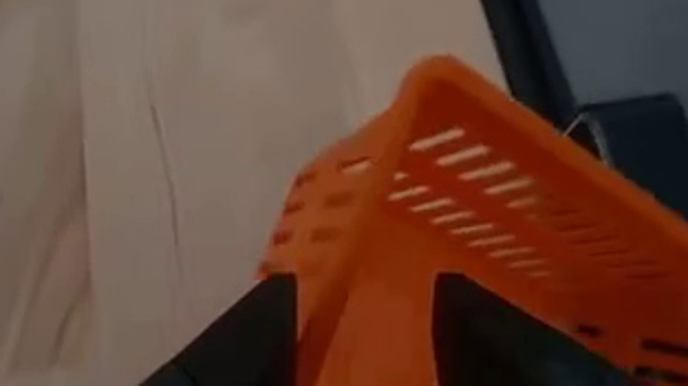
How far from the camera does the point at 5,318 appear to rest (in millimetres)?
224

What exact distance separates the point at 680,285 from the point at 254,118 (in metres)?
0.15

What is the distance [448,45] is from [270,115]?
0.07m

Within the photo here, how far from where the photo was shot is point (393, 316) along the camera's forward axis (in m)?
0.16

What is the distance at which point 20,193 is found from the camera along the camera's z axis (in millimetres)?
241

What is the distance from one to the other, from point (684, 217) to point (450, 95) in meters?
0.08

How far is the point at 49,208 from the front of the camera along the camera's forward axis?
23.9 centimetres

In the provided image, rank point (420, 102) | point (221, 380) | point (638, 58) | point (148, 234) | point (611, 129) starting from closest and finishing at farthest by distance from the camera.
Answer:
point (221, 380), point (420, 102), point (611, 129), point (148, 234), point (638, 58)

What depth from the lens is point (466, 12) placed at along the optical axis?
26.5cm

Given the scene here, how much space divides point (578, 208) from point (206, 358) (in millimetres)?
98

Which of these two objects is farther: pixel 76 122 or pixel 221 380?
pixel 76 122

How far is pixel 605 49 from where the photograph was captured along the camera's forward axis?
4.100 feet

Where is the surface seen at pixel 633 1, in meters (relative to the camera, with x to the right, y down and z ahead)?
(0.514, -0.341, 1.286)

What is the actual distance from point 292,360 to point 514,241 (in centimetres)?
9.0

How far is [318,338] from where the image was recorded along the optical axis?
0.345 ft

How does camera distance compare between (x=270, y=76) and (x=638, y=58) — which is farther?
(x=638, y=58)

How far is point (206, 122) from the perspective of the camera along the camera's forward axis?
251 mm

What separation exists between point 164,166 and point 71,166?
33 mm

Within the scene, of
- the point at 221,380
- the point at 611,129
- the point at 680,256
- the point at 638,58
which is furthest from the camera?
the point at 638,58

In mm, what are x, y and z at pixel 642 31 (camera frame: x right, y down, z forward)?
(519, -280, 1261)

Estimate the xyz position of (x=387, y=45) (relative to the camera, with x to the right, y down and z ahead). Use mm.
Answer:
(15, -54, 261)

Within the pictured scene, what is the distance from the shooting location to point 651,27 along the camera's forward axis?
1.26m

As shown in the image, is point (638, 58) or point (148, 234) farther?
point (638, 58)
